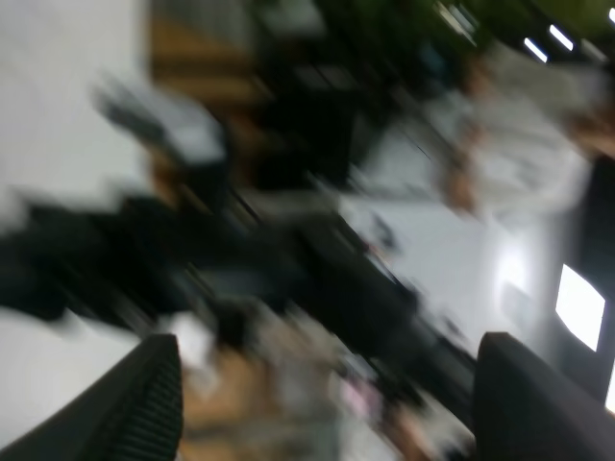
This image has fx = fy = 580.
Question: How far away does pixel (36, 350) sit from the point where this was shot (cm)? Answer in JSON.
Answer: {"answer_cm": 47.3}

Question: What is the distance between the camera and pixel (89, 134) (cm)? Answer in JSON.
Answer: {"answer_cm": 42.6}

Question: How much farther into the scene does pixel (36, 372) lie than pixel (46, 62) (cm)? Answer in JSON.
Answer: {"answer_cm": 9.9}

